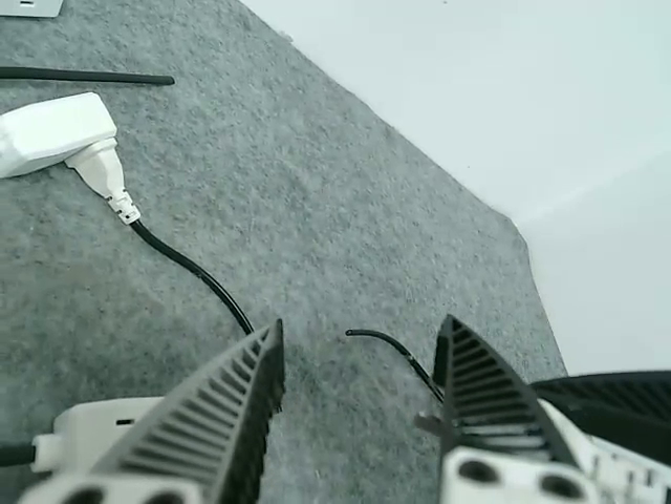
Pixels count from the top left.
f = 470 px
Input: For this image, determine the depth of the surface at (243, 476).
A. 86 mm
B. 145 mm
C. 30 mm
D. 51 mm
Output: A
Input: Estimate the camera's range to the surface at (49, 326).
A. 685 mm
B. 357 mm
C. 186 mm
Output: C
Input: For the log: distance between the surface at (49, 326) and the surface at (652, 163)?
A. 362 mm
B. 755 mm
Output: B
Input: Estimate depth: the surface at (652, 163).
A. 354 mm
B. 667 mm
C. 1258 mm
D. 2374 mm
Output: B
